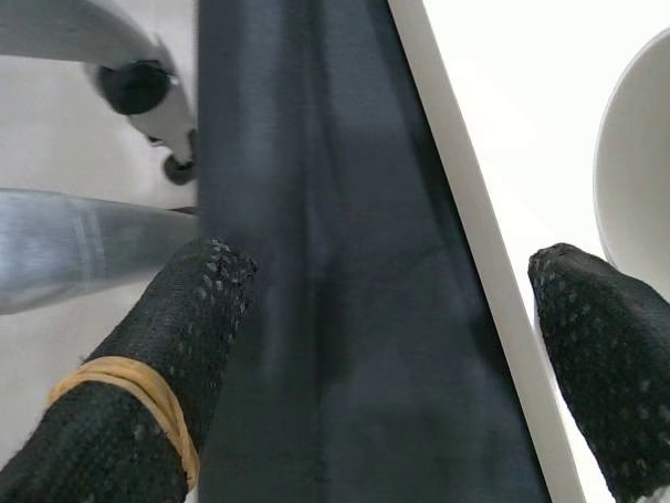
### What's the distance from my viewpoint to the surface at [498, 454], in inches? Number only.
6.0

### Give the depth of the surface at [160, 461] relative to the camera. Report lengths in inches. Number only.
2.4

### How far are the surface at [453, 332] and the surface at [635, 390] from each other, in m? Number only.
0.094

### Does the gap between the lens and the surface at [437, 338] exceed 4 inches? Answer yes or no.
yes

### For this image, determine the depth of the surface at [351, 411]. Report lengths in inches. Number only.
5.9

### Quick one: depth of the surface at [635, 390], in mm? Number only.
65

